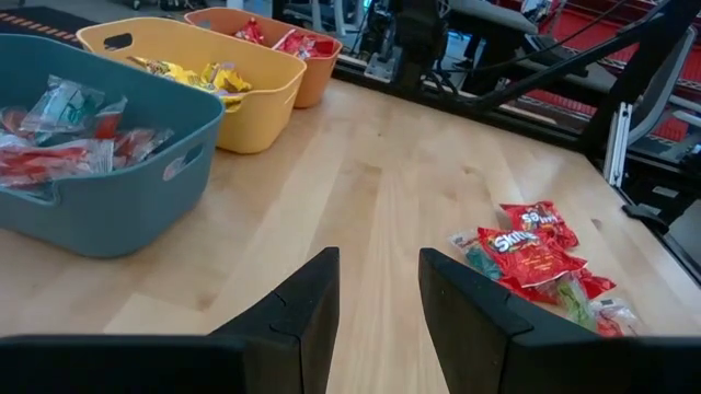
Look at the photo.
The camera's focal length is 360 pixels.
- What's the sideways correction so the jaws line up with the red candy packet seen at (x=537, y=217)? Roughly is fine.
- Best guess: 7 inches right.
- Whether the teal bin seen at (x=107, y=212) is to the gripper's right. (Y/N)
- N.
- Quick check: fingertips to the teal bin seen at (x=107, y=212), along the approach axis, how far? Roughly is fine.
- 4 inches in the pointing direction.
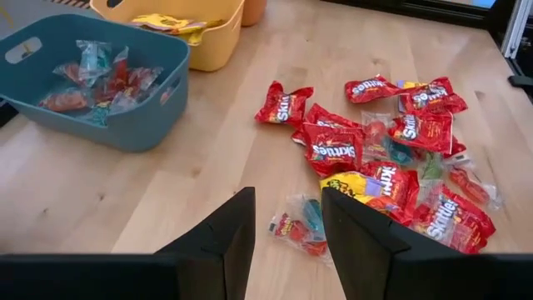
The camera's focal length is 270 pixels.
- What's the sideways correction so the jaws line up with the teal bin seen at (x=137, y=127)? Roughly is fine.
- Best guess: 6 inches left.
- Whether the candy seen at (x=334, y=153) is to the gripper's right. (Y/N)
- Y.
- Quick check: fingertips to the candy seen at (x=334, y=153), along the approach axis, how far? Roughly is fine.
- 8 inches in the pointing direction.
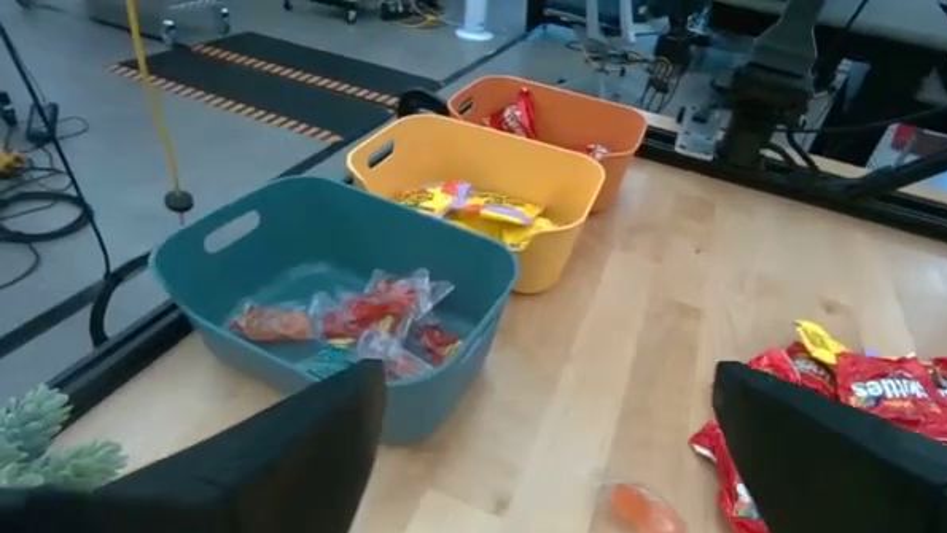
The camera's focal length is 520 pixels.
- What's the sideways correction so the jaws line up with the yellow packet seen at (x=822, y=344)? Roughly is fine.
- Best guess: 9 inches right.
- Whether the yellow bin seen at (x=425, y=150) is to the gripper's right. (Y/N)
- N.
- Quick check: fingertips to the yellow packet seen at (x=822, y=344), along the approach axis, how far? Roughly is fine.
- 10 inches in the pointing direction.
